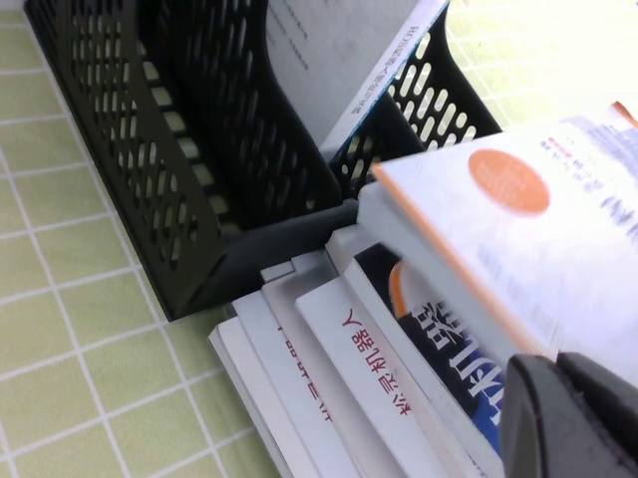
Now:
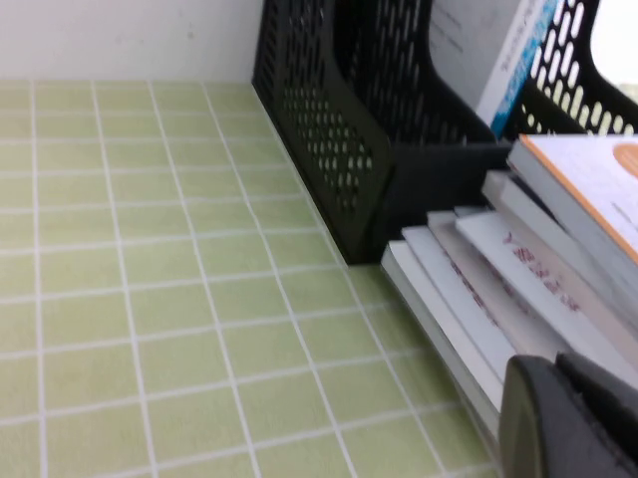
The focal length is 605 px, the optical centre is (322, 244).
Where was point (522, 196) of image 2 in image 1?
[368, 282]
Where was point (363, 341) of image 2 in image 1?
[189, 431]
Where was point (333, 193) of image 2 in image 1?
[148, 234]
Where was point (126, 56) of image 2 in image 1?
out of view
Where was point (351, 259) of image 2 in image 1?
[173, 316]
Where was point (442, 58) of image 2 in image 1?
[281, 61]
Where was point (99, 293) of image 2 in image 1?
out of view
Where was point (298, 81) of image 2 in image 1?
[91, 58]
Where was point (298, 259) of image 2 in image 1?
[106, 322]
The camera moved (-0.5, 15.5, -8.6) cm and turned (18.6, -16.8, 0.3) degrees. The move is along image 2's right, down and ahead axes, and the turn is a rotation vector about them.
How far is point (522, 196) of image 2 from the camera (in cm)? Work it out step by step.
In image 1: (368, 282)
Lens distortion: small
Corrected for the turn = (368, 282) rotated by (-18.6, 16.8, -0.3) degrees = (570, 502)
Parallax in y = 502 − 196 = 306 px
Pixels from centre = 502 − 244 = 258 px
Depth = (focal length × move down − pixels from centre × move ahead) ÷ parallax = (605 × 15.5 − 258 × (-8.6)) ÷ 306 = (9377.5 − (-2218.8)) ÷ 306 = 11596.3 ÷ 306 = 37.9 cm
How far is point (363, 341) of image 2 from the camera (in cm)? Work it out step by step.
In image 1: (189, 431)
Lens distortion: small
Corrected for the turn = (189, 431) rotated by (-18.6, 16.8, -0.3) degrees = (365, 673)
Parallax in y = 673 − 341 = 332 px
Pixels from centre = 673 − 244 = 429 px
Depth = (focal length × move down − pixels from centre × move ahead) ÷ parallax = (605 × 15.5 − 429 × (-8.6)) ÷ 332 = (9377.5 − (-3689.4)) ÷ 332 = 13066.9 ÷ 332 = 39.4 cm
